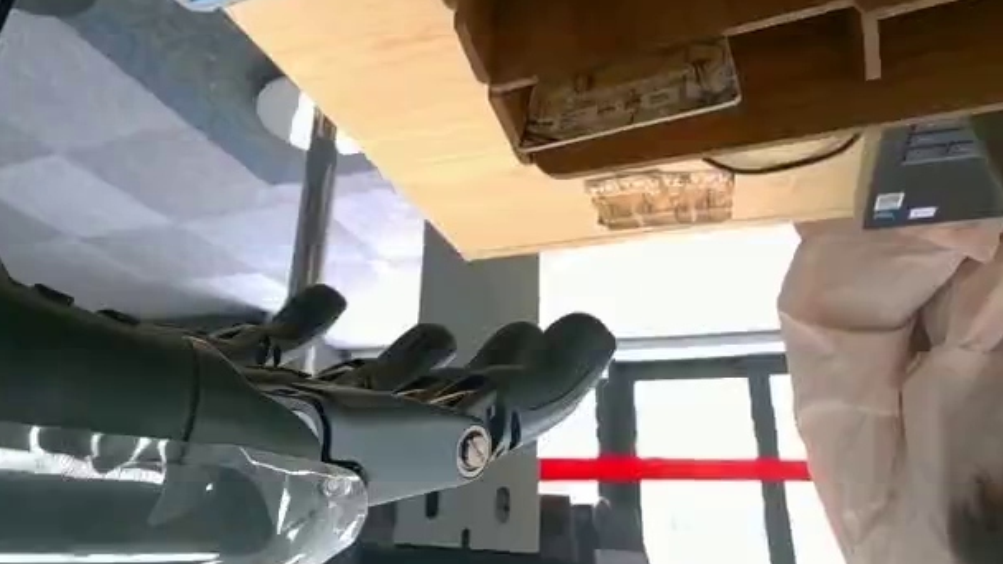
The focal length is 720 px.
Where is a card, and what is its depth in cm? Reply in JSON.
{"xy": [629, 93], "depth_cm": 18.3}
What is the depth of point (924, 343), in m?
0.70
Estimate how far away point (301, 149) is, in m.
2.06
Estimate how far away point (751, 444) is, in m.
3.16
